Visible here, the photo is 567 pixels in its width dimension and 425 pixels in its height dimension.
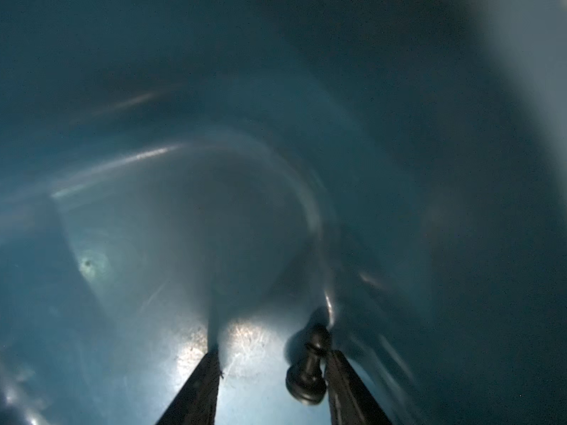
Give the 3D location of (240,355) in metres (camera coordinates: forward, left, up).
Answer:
(0.092, 0.018, -0.054)

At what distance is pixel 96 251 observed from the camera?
3.07 inches

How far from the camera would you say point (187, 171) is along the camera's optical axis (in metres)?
0.075

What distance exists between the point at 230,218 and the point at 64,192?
53 millimetres

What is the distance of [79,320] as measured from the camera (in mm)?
82

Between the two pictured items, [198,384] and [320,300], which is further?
[320,300]

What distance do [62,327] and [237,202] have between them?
0.261ft

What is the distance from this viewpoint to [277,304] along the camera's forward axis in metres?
0.089

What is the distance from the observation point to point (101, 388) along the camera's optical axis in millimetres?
89

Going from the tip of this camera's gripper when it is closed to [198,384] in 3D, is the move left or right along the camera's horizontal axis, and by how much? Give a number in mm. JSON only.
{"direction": "left", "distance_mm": 21}

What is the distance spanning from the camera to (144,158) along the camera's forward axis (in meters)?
0.074

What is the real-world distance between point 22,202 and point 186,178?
5.3cm

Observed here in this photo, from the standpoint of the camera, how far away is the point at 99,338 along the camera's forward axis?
0.085 m

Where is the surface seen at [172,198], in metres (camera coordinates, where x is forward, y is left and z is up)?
(0.077, 0.037, 0.004)

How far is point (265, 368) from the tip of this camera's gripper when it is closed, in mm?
5

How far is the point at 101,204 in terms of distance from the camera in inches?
2.97

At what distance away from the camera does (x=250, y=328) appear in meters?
0.090

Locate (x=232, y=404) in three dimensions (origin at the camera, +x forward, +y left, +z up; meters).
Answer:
(0.096, 0.022, -0.077)

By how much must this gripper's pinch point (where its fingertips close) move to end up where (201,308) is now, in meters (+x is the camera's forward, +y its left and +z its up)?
(-0.004, 0.025, 0.023)

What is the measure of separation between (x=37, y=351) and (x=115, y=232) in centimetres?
5.8

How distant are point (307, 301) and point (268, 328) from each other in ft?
0.060

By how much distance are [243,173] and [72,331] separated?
8.6 centimetres
